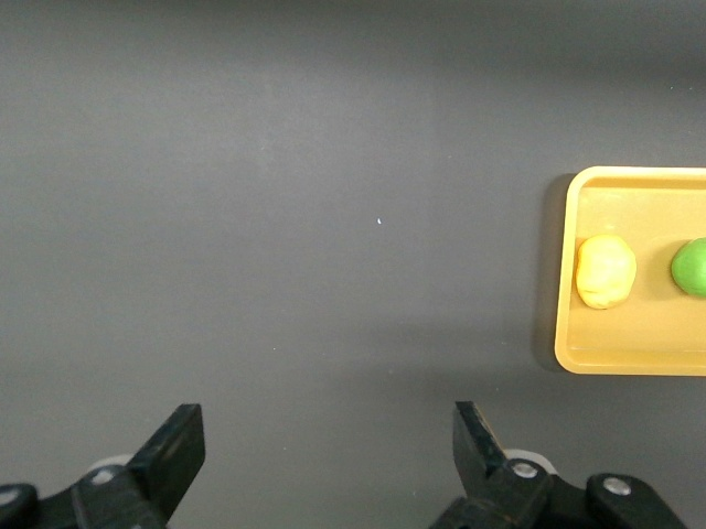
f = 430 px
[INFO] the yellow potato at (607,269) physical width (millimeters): 66
